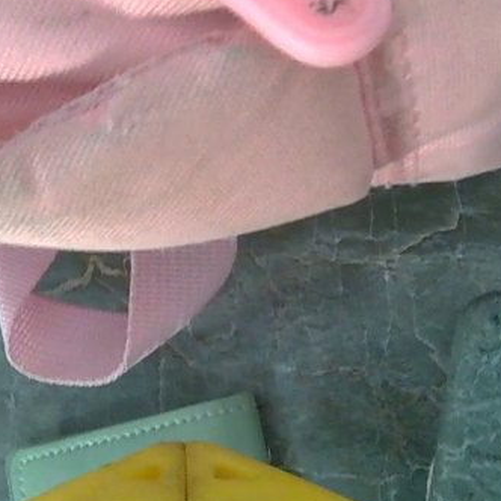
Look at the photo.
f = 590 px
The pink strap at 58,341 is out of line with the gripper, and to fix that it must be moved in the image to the right.
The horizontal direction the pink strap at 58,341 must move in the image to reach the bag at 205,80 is right.
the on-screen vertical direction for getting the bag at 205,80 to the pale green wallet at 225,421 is down
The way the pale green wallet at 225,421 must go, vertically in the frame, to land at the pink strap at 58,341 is up.
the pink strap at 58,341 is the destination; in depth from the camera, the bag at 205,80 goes farther
